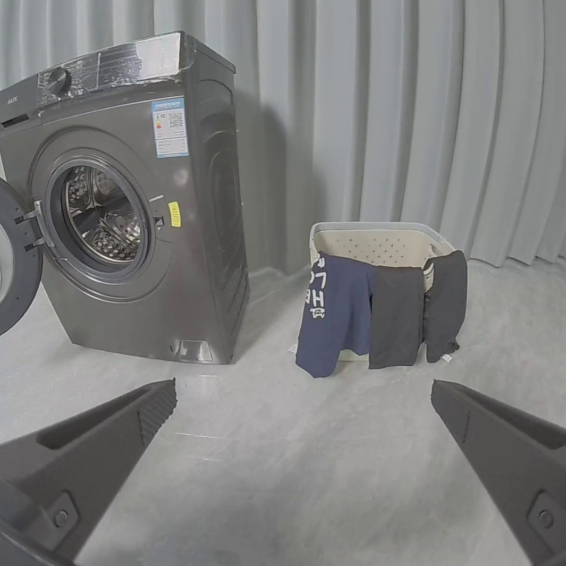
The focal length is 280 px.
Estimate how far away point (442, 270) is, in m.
0.622
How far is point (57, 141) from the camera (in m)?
0.491
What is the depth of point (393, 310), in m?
0.625
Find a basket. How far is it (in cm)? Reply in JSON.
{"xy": [376, 243], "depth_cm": 87.9}
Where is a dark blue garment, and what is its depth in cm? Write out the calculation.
Position in the image: (336, 309)
Endpoints: (303, 312), (370, 323)
Size in pixels = sqrt((370 - 303)**2 + (323 - 312)**2) = 68 px
Physical size ~ 16.3 cm
Depth = focal length * physical size / size in pixels = 280 * 16.3 / 68 = 67.1 cm
